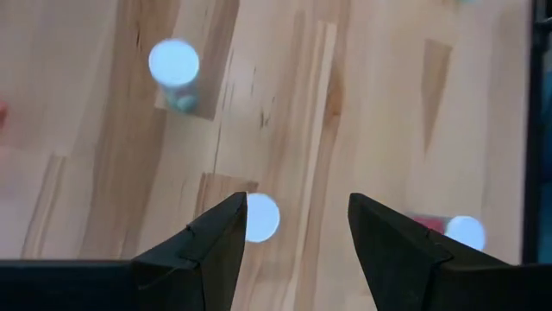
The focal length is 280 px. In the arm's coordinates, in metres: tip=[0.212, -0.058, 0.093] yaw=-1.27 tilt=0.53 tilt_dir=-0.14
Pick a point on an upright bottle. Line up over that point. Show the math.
Upright bottle: at (261, 215)
Spot straight below the gripper: (273, 203)
Offset right in the picture ~ -0.006 m
Offset up in the picture ~ -0.007 m
Picture right, in the arm's axes = (cos(yaw), sin(yaw)) = (cos(-1.27), sin(-1.27)) = (0.296, -0.955)
Picture up, in the arm's axes = (-sin(yaw), cos(yaw)) = (0.955, 0.296)
Move = offset right * picture right + offset up * picture up = -0.006 * (0.296, -0.955) + (-0.007) * (0.955, 0.296) = (-0.008, 0.004) m
Target = tip + move = (0.212, -0.058) + (-0.008, 0.004) = (0.204, -0.054) m
Length of the move = sqrt((-0.008)**2 + 0.004**2) = 0.009 m
Lined up already (within 0.02 m)? 0.009 < 0.02, so yes
